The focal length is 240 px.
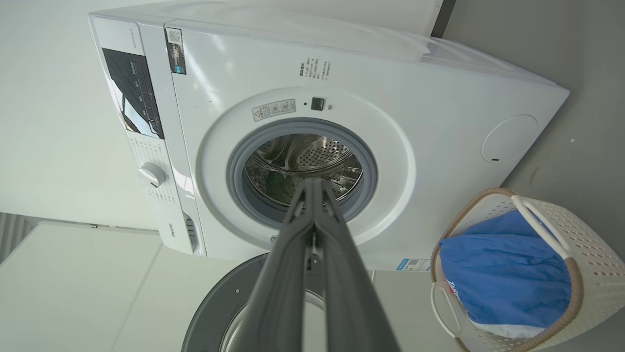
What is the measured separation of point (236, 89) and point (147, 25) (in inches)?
5.85

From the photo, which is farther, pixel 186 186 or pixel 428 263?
pixel 428 263

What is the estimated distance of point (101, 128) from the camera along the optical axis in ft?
4.275

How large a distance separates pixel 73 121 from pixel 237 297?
4.717 feet

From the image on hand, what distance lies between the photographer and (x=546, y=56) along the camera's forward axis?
0.495m

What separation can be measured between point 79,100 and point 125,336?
1.295 meters

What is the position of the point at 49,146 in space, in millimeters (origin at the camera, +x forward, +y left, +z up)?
(1386, 1568, 159)

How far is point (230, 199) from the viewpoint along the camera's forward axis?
0.583m

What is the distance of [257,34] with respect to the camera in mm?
355

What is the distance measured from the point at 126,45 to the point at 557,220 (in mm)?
717

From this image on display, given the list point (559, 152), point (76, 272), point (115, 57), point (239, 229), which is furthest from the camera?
point (76, 272)

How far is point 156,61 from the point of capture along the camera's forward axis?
1.228 ft

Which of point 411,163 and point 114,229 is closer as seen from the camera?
point 411,163

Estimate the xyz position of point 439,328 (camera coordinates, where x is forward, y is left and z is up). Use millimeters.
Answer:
(747, -412, -493)

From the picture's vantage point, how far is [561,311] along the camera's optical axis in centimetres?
36.7

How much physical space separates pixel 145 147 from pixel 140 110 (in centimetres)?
8.8

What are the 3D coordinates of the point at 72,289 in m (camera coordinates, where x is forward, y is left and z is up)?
(1.475, 1.524, -0.747)

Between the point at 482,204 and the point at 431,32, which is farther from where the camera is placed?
the point at 431,32

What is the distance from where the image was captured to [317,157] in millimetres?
953

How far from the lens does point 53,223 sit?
189.3 centimetres

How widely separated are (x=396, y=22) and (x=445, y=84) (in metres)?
0.609

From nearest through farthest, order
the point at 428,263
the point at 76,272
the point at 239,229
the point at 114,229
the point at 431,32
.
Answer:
1. the point at 239,229
2. the point at 428,263
3. the point at 431,32
4. the point at 76,272
5. the point at 114,229

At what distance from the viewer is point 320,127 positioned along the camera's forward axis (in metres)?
0.464
